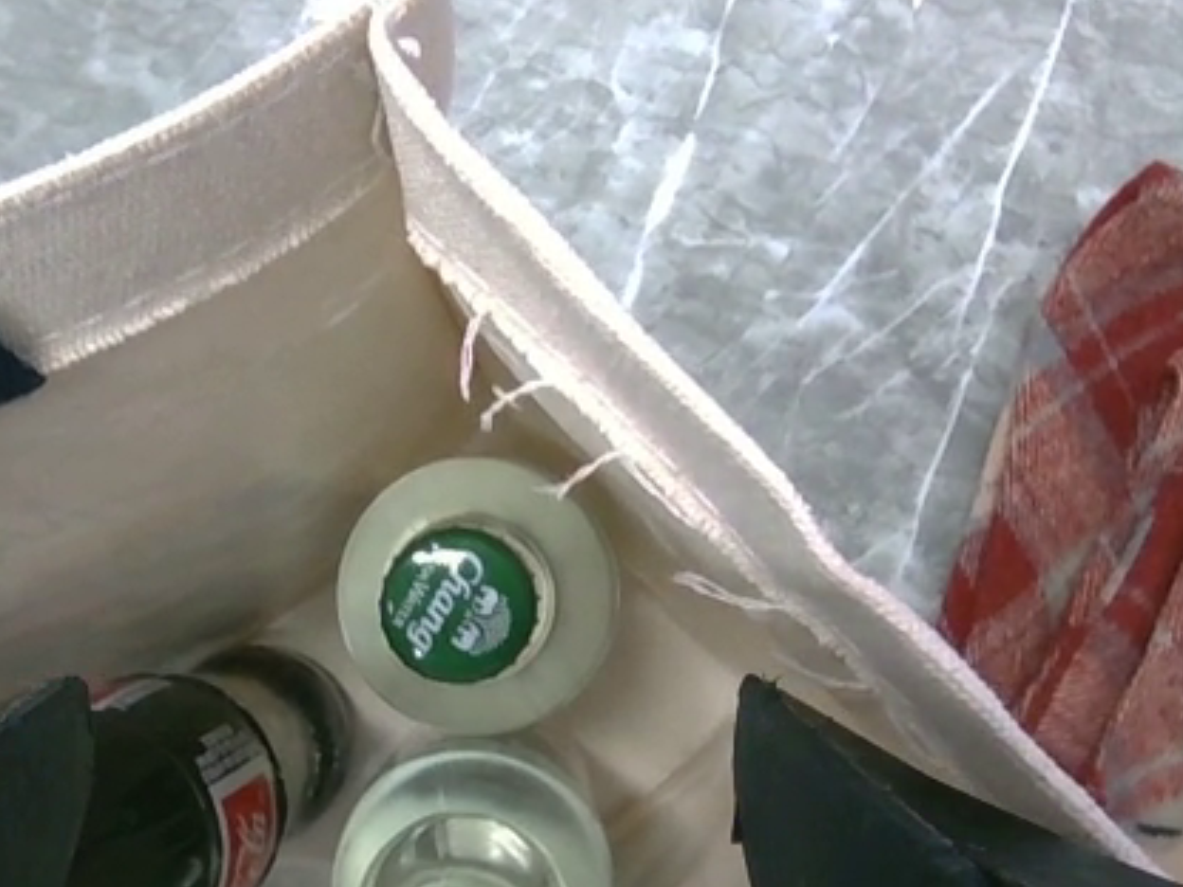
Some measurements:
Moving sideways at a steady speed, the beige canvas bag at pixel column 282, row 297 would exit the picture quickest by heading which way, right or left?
left
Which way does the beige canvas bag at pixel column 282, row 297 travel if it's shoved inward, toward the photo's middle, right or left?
right
